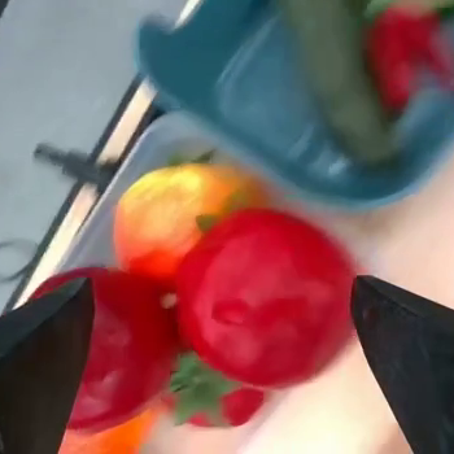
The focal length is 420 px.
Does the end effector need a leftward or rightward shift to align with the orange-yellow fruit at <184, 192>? left
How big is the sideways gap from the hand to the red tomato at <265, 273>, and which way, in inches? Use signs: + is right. +0.7
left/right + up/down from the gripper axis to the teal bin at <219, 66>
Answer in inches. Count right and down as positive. +0.4, -2.3
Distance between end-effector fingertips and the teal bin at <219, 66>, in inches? 7.1
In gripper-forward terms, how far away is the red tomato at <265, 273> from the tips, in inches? 1.6
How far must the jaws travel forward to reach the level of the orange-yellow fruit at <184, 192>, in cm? 8.2
